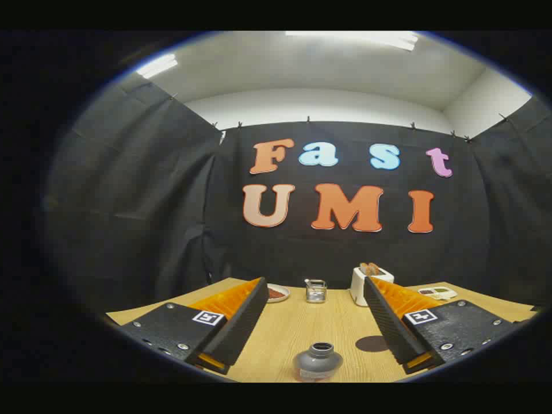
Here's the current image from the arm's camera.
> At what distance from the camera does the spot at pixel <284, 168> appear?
0.922 m, roughly.
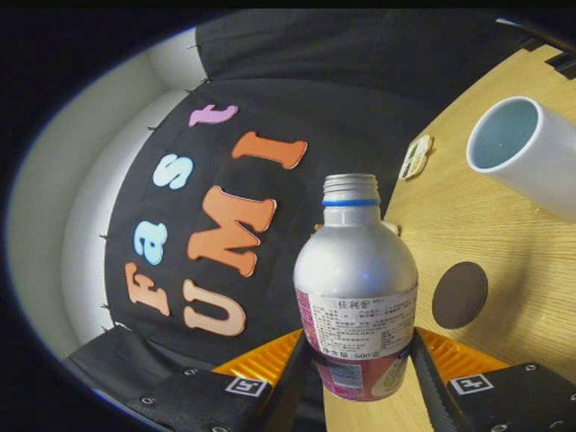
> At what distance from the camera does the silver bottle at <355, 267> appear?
0.093 m, roughly.
